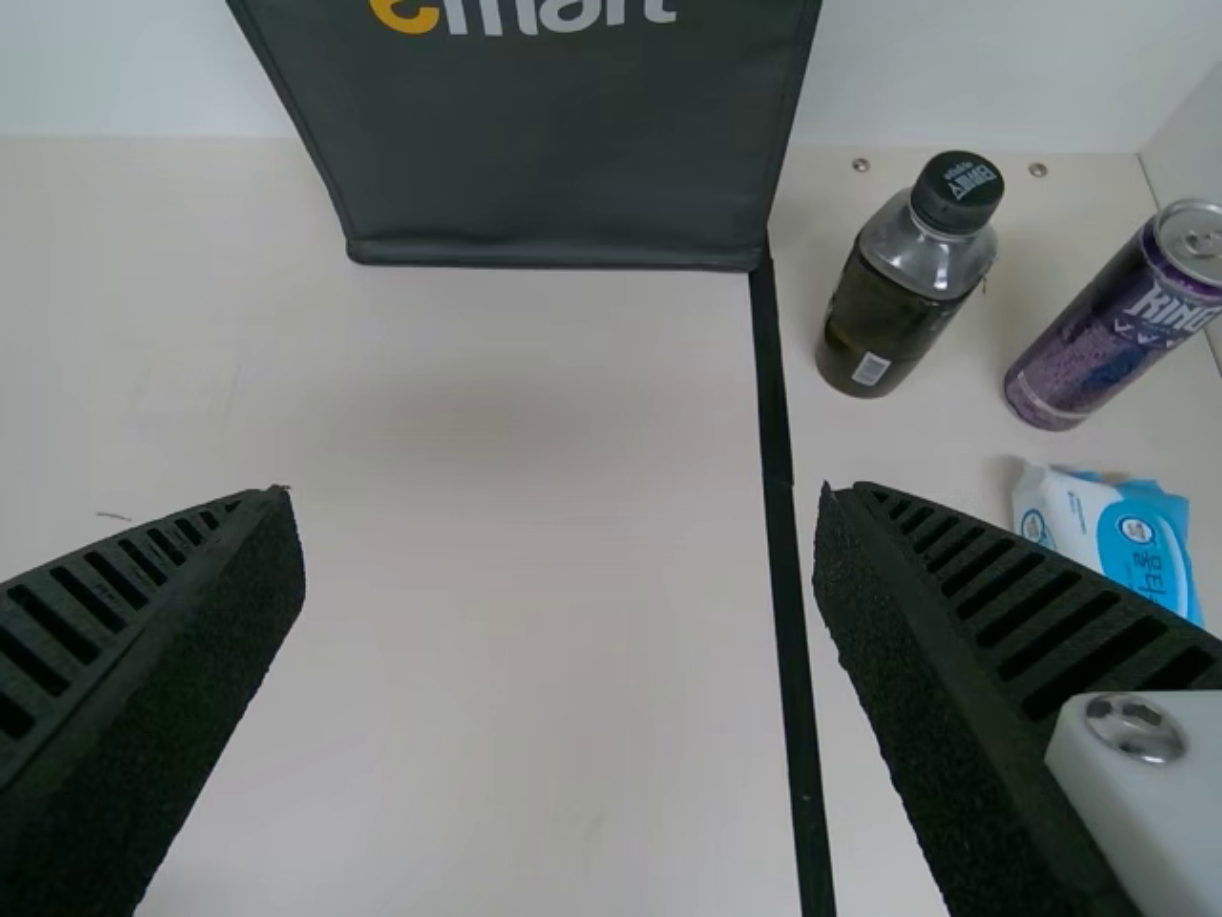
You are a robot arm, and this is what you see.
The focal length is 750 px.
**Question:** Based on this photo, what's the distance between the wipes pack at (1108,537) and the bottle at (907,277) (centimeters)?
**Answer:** 18.9 cm

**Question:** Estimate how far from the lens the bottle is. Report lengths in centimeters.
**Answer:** 40.2 cm

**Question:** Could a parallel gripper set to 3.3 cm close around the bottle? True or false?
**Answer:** False

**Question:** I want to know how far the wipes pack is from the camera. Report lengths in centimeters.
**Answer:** 42.2 cm

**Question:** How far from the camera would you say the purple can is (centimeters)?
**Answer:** 40.4 cm

